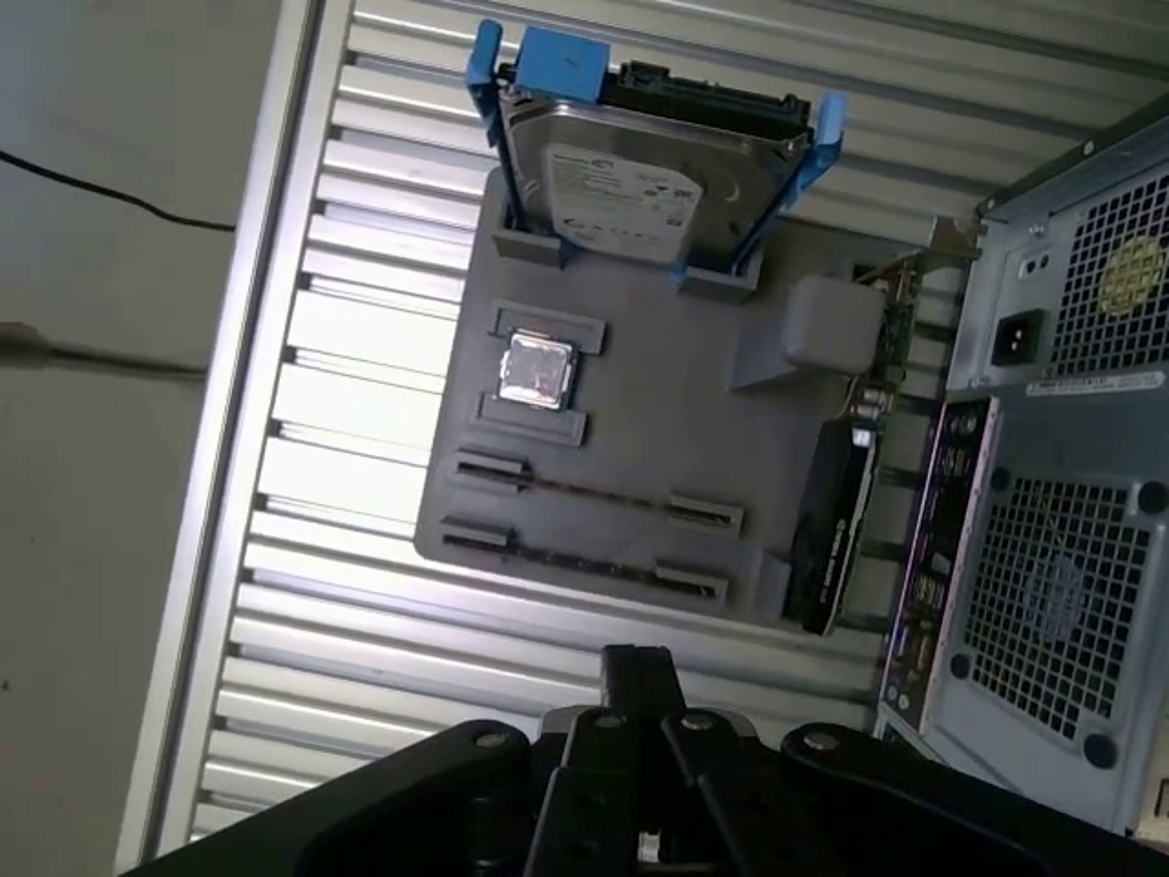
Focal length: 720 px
- How wide is the processor chip seen at (537, 366) where the fingers would close on it?
- 3.5 cm.
- Next: the hard drive seen at (640, 163) or the processor chip seen at (537, 366), which is closer to the camera?
- The hard drive.
- Distance from the hard drive seen at (640, 163) to the processor chip seen at (537, 366)?
- 13.0 cm.
